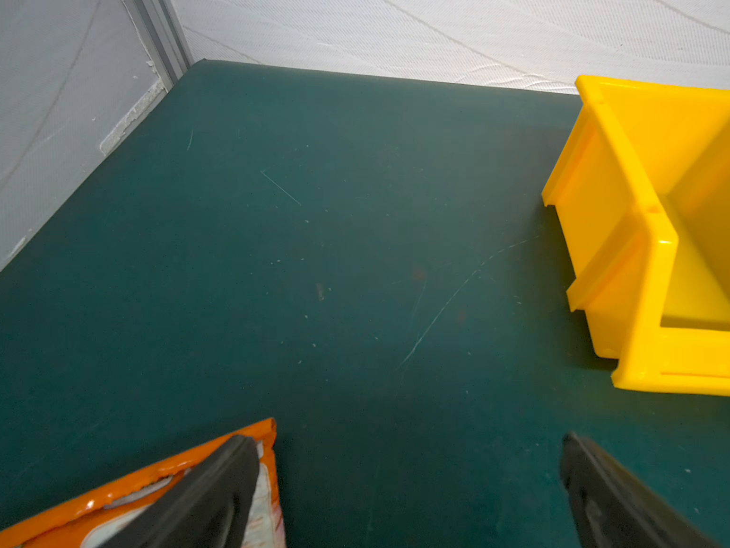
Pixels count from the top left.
How far is the yellow bin at (x=714, y=223) from me, looking through this camera?
a) 5.5 centimeters
b) 10.8 centimeters
c) 42.1 centimeters
d) 21.3 centimeters
Answer: d
In the wrist view, how should the gripper be shifted to sit in line with the yellow bin at (x=714, y=223)?
a) right by 20.6 centimeters, then up by 2.0 centimeters
b) right by 20.6 centimeters, then down by 2.0 centimeters
c) left by 20.6 centimeters, then down by 2.0 centimeters
d) left by 20.6 centimeters, then up by 2.0 centimeters
Answer: a
